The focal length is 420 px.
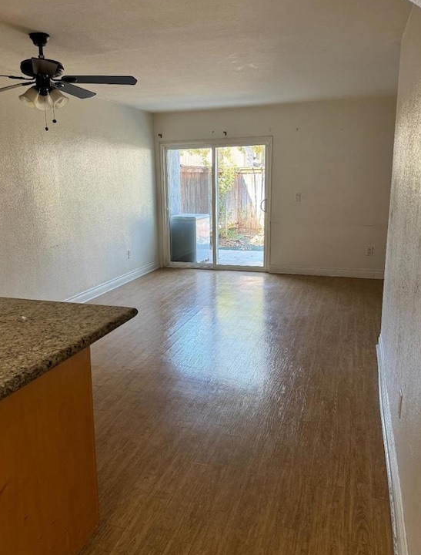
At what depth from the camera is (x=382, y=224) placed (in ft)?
18.9

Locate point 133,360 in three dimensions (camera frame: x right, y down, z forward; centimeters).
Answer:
(-61, 65, 332)

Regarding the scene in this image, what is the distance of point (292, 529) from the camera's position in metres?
1.72

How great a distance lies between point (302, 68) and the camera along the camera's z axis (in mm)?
3874

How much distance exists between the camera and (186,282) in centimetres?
586

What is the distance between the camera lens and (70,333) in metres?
1.33

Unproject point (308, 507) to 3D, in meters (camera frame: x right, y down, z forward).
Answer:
(0.41, 0.98, 1.83)

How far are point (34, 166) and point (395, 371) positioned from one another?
3.60m

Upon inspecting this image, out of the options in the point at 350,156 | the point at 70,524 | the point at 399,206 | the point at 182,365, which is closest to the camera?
the point at 70,524

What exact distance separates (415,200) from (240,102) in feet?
14.1

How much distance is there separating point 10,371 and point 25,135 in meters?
3.47

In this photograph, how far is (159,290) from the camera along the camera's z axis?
5.45 meters

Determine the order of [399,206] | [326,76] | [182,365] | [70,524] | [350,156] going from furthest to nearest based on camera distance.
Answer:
[350,156] > [326,76] > [182,365] > [399,206] > [70,524]

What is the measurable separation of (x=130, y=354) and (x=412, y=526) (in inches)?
94.5

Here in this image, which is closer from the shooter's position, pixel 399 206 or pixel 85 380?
pixel 85 380

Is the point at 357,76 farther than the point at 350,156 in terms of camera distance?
No

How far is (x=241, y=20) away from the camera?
8.62 feet

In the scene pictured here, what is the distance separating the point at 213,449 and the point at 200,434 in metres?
0.15

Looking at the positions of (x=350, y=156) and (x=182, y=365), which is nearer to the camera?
(x=182, y=365)

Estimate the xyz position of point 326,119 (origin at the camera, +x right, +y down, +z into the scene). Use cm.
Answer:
(158, -215, 572)

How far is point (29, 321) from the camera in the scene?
56.3 inches

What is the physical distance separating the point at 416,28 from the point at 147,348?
2833mm

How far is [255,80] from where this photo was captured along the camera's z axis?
4314 millimetres
